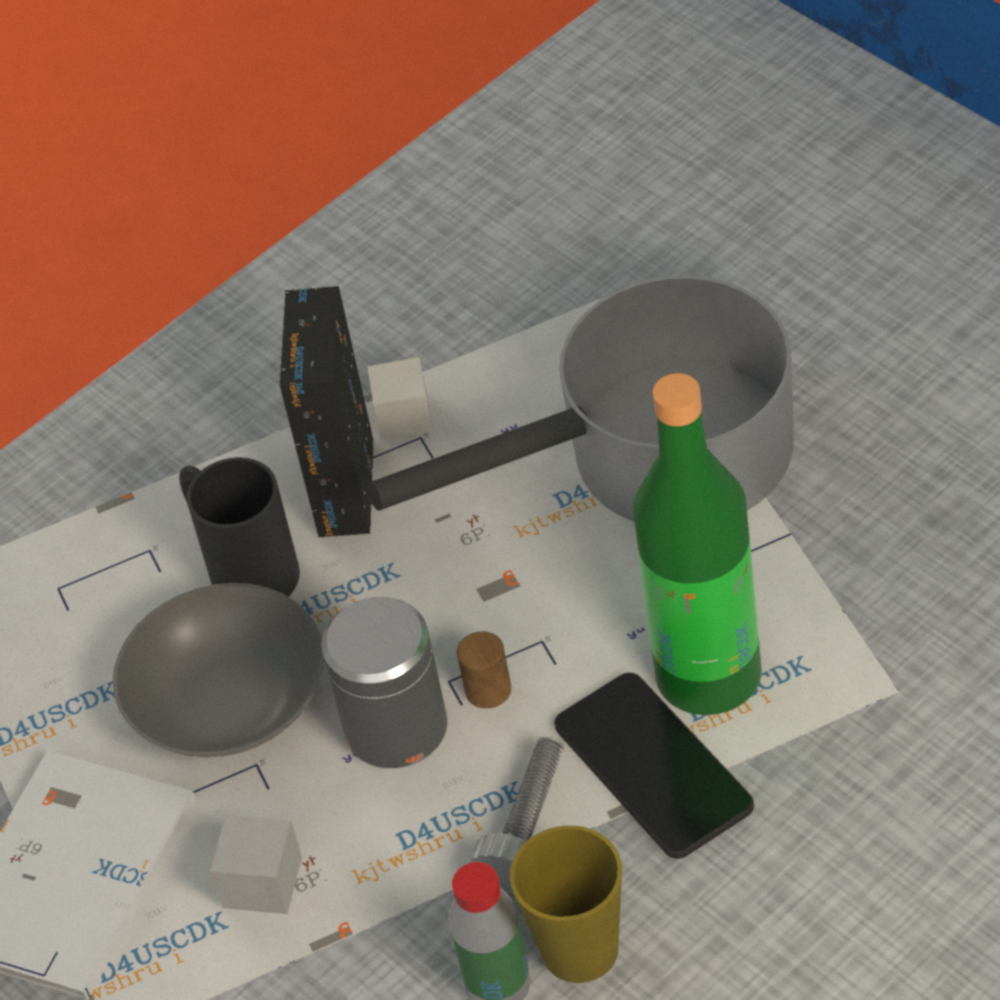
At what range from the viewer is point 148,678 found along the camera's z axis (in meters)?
2.31

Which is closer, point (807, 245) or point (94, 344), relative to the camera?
point (807, 245)

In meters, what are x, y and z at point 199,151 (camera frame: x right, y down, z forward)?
(-0.337, -0.391, 3.599)

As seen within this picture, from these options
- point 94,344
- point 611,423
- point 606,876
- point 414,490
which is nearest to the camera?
point 606,876

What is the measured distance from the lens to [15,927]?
219.5 cm

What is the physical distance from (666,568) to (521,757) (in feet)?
0.66

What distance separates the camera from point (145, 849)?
2224 mm

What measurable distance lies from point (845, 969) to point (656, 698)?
0.25 metres

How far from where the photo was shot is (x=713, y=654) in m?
2.20

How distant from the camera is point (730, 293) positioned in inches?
94.11

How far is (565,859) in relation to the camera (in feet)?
6.94

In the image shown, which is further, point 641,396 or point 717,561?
point 641,396

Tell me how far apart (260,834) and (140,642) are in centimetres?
21.0

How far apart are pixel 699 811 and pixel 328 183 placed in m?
1.50

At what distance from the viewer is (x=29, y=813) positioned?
2255 millimetres

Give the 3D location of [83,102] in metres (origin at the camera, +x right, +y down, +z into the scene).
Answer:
(-0.478, -0.456, 3.674)

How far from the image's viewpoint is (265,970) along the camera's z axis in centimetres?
216.2
